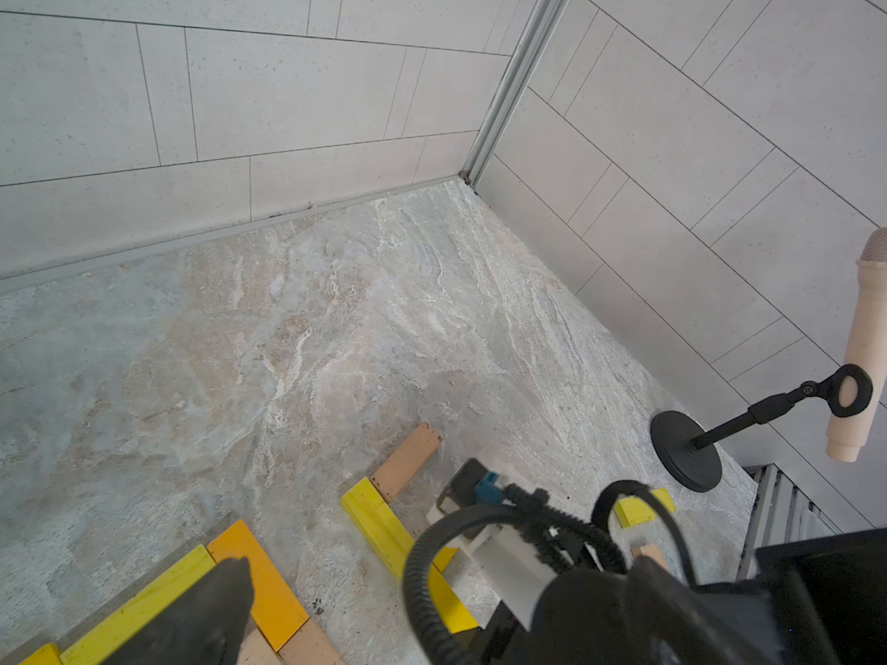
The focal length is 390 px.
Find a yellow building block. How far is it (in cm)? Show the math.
Pixel: (279, 616)
Edges: (223, 532), (292, 635)
Apparent span = √((292 − 223)² + (635 − 532)²) = 124 px
Real span ≈ 8.8 cm
Distance = focal length × real span ÷ apparent span = 390 × 8.8 ÷ 124 = 27.7 cm
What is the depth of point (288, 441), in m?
0.373
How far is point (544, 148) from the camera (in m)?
0.717
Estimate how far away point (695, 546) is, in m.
0.500
